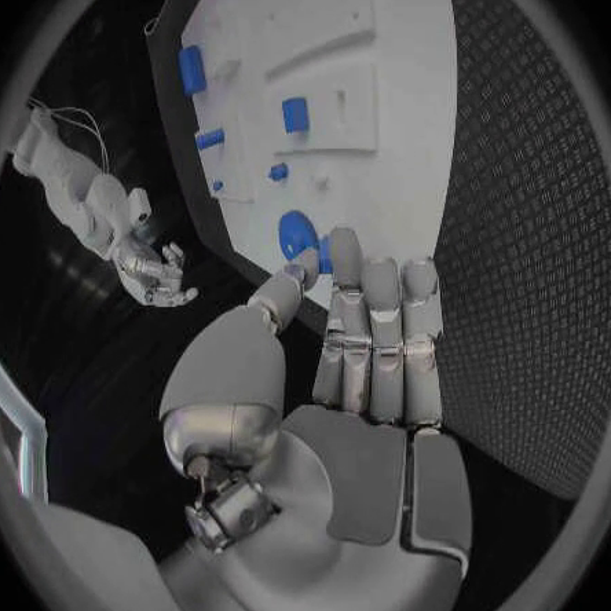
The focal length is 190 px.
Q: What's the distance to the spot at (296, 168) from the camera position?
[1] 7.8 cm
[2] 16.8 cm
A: [2] 16.8 cm
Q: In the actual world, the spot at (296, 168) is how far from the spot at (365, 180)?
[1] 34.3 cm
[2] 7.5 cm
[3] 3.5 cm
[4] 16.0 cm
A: [2] 7.5 cm
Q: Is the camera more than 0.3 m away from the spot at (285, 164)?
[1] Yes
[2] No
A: [2] No
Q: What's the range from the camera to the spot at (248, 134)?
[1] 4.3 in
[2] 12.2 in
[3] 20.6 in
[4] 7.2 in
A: [4] 7.2 in
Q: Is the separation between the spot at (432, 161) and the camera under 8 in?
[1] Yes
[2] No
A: [1] Yes
